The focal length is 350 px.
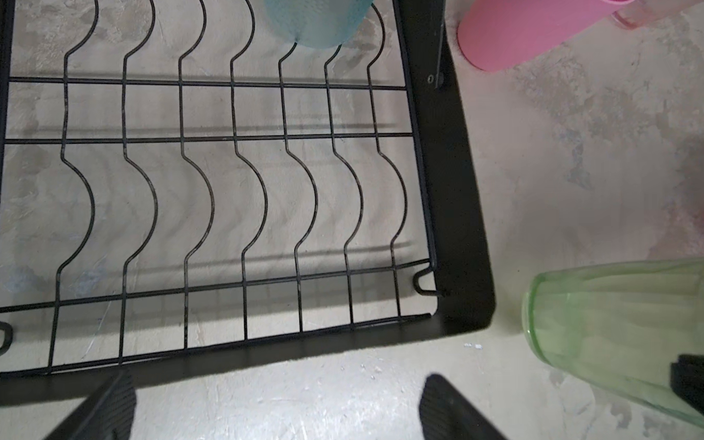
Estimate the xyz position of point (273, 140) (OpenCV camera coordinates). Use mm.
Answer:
(-57, -53, 238)

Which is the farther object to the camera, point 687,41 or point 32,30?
point 687,41

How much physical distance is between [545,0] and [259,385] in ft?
1.04

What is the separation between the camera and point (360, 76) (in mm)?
278

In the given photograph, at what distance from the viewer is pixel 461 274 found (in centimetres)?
25.0

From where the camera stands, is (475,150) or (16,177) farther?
(475,150)

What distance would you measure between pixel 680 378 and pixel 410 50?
8.95 inches

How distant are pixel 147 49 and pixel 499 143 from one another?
30.5 cm

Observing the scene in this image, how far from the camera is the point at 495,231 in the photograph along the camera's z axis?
0.33m

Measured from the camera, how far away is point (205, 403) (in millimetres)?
214

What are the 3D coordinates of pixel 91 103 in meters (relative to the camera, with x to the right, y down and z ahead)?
(-0.170, -0.072, 0.193)

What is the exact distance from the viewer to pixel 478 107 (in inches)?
13.53

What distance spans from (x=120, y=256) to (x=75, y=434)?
0.552 ft

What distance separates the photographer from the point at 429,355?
0.29 m

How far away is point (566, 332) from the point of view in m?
0.27

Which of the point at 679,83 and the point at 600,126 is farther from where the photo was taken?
the point at 679,83

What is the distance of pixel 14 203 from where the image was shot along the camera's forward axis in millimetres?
176

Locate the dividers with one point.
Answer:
[213,207]
